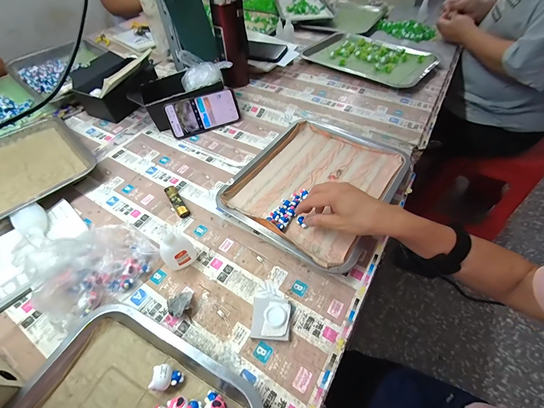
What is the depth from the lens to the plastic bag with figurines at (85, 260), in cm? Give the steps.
Edge pixels: (13, 257), (159, 257)
Physical size parallel to the image plane ≈ 19.7 cm
Size in the image = 159 - 13 = 146 px
Focal length ≈ 260 px
Depth = focal length · physical size / size in the image = 260 · 19.7 / 146 = 35.1 cm
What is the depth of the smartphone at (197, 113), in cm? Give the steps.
Edge pixels: (169, 123), (237, 103)
Physical size parallel to the image plane ≈ 16.7 cm
Size in the image = √((237 - 169)² + (123 - 103)²) = 71 px
Depth = focal length · physical size / size in the image = 260 · 16.7 / 71 = 61.2 cm
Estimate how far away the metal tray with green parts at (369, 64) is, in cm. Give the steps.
Edge pixels: (309, 45), (427, 74)
Physical size parallel to the image plane ≈ 34.3 cm
Size in the image = √((427 - 309)² + (74 - 45)²) = 122 px
Depth = focal length · physical size / size in the image = 260 · 34.3 / 122 = 73.1 cm
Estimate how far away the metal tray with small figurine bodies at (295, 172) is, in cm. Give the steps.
Edge pixels: (223, 185), (353, 267)
Physical size parallel to the image plane ≈ 29.1 cm
Size in the image = √((353 - 223)² + (267 - 185)²) = 154 px
Depth = focal length · physical size / size in the image = 260 · 29.1 / 154 = 49.1 cm
